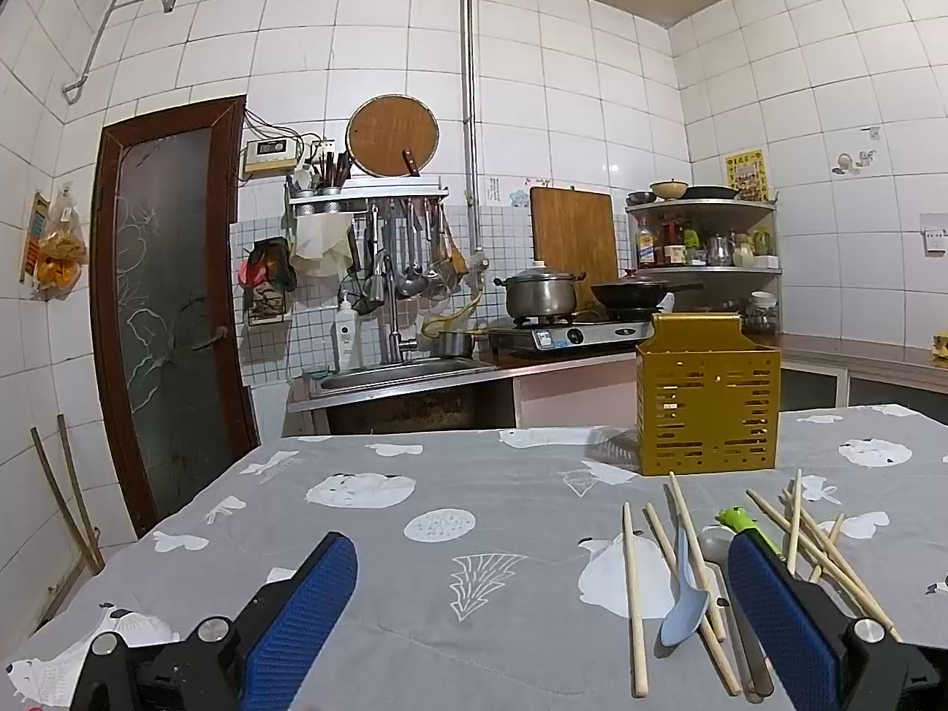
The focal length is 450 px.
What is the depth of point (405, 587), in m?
0.286
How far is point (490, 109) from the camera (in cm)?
163.2
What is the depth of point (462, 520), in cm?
38.3
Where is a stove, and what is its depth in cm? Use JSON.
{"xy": [585, 335], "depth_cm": 143.3}
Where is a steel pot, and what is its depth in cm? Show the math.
Position in the image: (537, 292)
Endpoints: (539, 267), (541, 316)
Apparent size = sqrt((541 - 539)**2 + (316 - 267)**2) = 49 px
Real size ~ 16.6 cm
Depth = focal length * real size / apparent size = 450 * 16.6 / 49 = 152.4 cm
